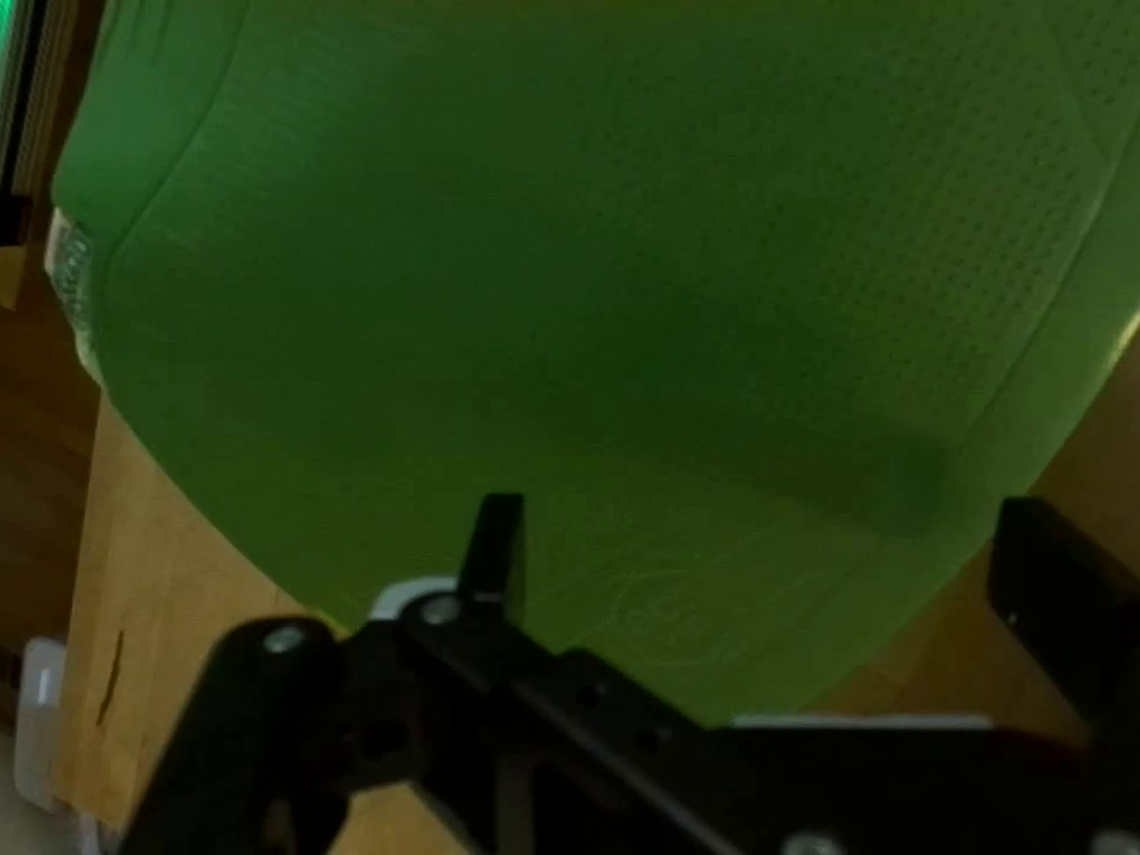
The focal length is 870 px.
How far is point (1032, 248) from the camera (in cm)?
15.4
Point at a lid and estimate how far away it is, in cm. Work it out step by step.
Pixel: (599, 263)
Opposite edges: (82, 360), (1114, 360)
Span in pixels = 1114 − 82 = 1032 px
Actual span ≈ 21.7 cm
Depth = focal length × actual span ÷ span in pixels = 870 × 21.7 ÷ 1032 = 18.3 cm
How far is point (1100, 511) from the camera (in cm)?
37.7
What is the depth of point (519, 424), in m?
0.182
